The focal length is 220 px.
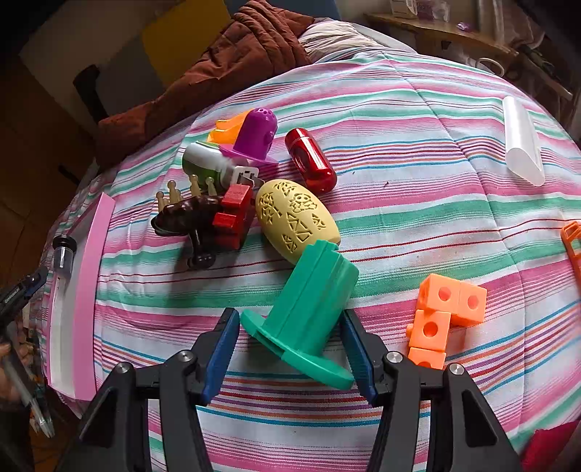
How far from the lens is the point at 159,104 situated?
0.946ft

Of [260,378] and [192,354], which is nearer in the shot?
[192,354]

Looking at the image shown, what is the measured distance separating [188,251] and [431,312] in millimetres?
189

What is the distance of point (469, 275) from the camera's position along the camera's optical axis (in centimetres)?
10.9

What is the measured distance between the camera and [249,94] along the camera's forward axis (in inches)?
10.58

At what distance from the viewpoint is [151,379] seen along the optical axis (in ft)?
0.206

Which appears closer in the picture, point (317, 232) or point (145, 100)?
point (317, 232)

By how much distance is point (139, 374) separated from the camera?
6.4cm

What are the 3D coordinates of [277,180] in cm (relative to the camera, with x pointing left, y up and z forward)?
(0.8, 5.2, 15.2)

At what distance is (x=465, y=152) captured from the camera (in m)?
0.142

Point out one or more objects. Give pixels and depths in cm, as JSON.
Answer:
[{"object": "yellow egg", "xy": [296, 218], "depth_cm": 13.3}, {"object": "striped bedspread", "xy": [418, 203], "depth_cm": 14.1}]

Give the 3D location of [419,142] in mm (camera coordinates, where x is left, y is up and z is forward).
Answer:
(-121, 103, 163)

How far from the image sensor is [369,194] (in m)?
0.157

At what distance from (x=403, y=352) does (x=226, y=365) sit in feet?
0.312

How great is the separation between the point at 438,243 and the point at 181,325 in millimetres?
197

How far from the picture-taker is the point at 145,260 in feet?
0.645

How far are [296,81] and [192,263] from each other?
297 millimetres

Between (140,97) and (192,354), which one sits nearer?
(192,354)
